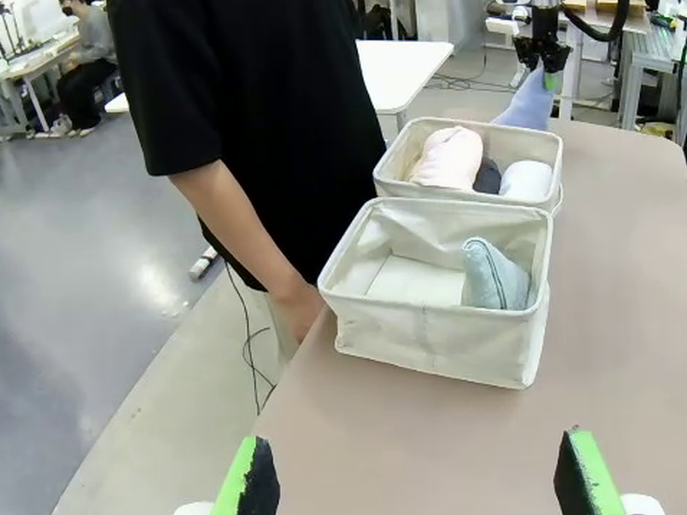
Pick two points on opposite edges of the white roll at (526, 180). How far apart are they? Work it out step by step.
Physical size ≈ 8.5 cm
Endpoints: (502, 177), (551, 184)
Size in the image = √((551 - 502)² + (184 - 177)²) = 49 px
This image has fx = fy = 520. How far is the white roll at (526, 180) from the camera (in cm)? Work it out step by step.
Distance = focal length · physical size / size in the image = 520 · 8.5 / 49 = 90.2 cm
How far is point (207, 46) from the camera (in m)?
0.58
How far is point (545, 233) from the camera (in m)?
0.69
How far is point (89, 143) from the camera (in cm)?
338.8
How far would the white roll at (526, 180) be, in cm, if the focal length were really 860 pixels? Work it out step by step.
Distance = focal length · physical size / size in the image = 860 · 8.5 / 49 = 149.2 cm
